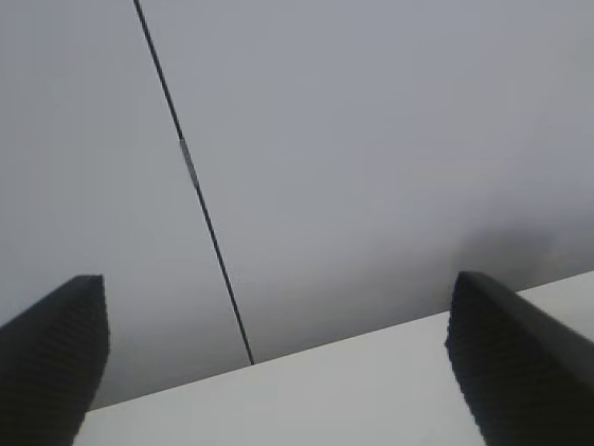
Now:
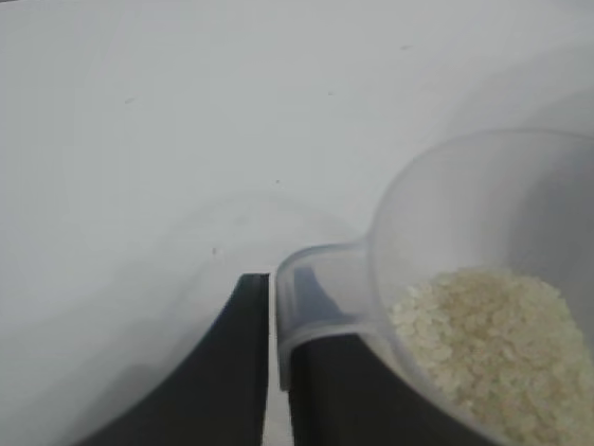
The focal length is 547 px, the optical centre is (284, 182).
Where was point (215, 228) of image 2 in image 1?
out of view
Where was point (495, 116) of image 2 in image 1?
out of view
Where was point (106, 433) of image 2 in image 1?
on the gripper
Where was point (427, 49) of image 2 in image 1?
[446, 436]
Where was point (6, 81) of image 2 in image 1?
out of view
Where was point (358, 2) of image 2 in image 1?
[388, 384]
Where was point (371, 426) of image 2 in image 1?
on the gripper
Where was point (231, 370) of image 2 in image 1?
on the gripper
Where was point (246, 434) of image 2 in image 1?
on the gripper
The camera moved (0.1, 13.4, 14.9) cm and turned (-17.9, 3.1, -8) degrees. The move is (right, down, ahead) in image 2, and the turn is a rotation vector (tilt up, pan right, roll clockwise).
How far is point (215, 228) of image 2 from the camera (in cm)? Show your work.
Match in image 1: out of view, so can't triangulate
Estimated depth ~ 21.7 cm
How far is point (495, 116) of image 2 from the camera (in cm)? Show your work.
Match in image 1: out of view, so can't triangulate
Estimated depth ~ 24.7 cm
